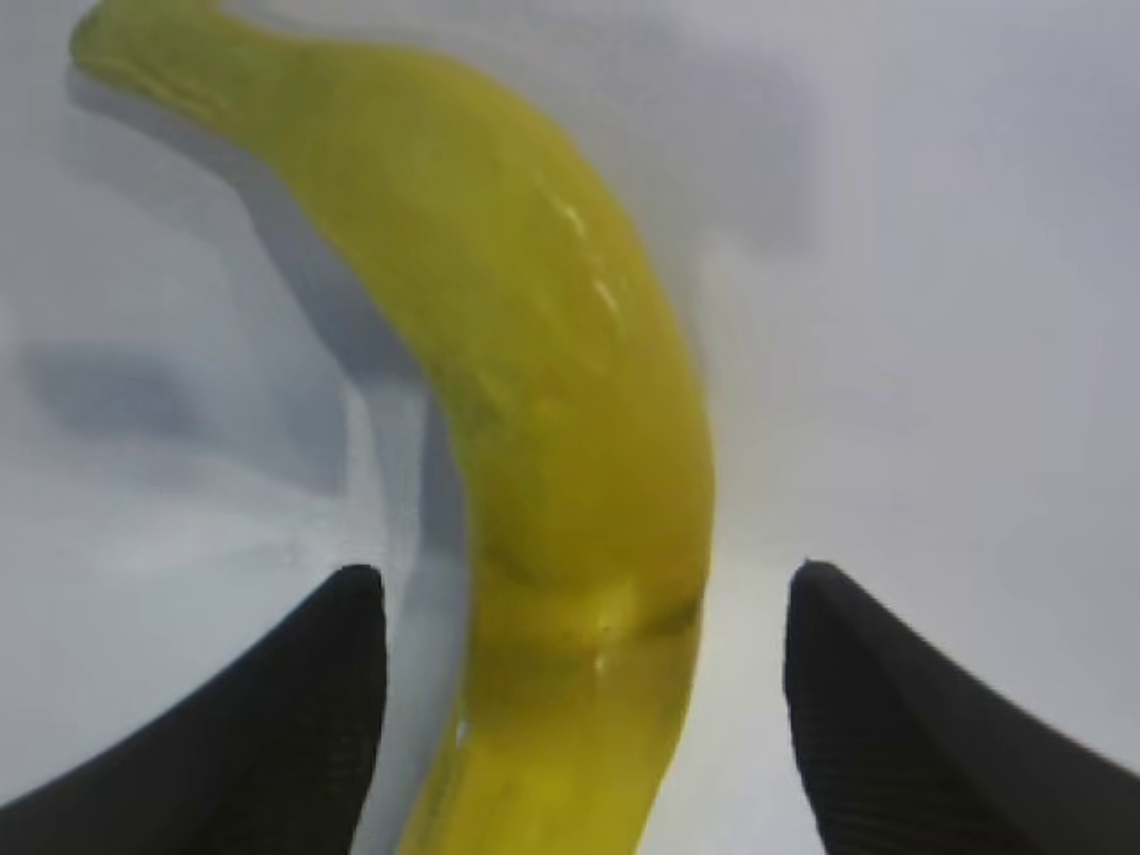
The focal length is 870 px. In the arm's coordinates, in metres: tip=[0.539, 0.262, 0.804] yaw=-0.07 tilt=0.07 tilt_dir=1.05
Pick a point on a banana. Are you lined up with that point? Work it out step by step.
Banana: pixel (535, 410)
Spot straight below the gripper: (585, 612)
Offset right in the image ≈ -0.006 m
Offset up in the image ≈ 0.030 m
Image right, in the arm's axes = (cos(yaw), sin(yaw)) = (cos(-0.07), sin(-0.07)) = (0.998, -0.070)
Image up, in the arm's axes = (-sin(yaw), cos(yaw)) = (0.070, 0.998)
Move = offset right × image right + offset up × image up = -0.006 × (0.998, -0.070) + 0.030 × (0.070, 0.998) = (-0.004, 0.030) m
Target = tip + move = (0.539, 0.262) + (-0.004, 0.030) = (0.535, 0.292) m
Distance to move = √((-0.004)² + 0.030²) = 0.030 m
Lined up (within 0.02 m)? 0.030 ≥ 0.02, so no
